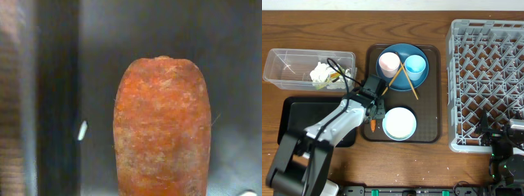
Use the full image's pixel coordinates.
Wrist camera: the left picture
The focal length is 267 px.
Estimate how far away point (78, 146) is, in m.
0.101
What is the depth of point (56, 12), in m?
0.091
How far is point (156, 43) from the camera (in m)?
0.094
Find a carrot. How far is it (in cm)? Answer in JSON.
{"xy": [161, 161], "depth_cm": 6.9}
